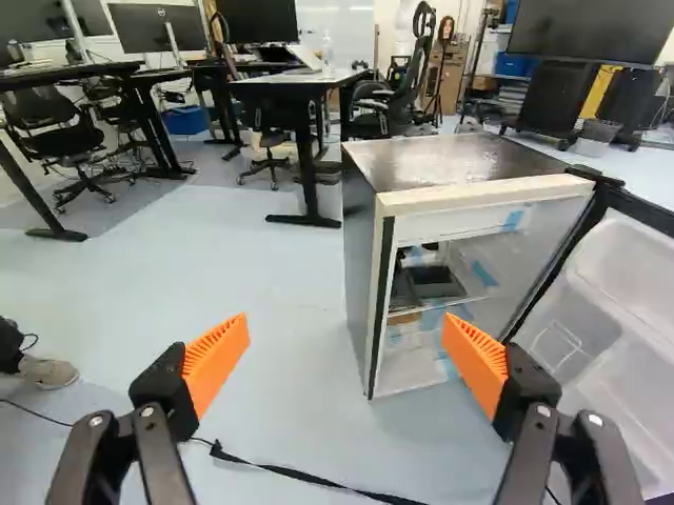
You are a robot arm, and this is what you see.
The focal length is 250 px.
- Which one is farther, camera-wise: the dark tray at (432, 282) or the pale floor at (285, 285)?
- The pale floor.
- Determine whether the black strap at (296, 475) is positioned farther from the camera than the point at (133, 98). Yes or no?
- No.
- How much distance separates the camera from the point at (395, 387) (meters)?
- 0.891 m.
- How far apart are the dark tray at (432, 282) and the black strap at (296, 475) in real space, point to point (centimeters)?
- 72.1 cm.
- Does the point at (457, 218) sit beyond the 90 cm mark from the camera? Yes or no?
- No.
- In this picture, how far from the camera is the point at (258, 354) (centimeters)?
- 105.4 cm.
